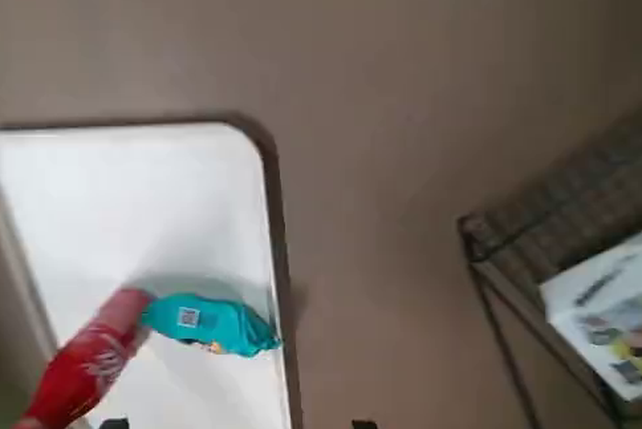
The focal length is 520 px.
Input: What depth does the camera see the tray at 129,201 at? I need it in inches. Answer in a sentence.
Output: The tray at 129,201 sits 17.6 in from the camera.
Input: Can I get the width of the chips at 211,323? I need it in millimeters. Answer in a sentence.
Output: A grasp on the chips at 211,323 requires a jaw opening of about 39 mm.
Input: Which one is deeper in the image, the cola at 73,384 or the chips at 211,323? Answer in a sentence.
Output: When the chips at 211,323 and the cola at 73,384 are compared by camera distance, the farther is the chips.
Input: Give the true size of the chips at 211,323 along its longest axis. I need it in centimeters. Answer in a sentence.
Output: Measured end to end, the chips at 211,323 is approximately 12.2 cm.
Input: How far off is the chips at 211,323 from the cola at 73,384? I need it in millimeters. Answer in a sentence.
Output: The vector from the cola at 73,384 to the chips at 211,323 has a length of 122 mm.
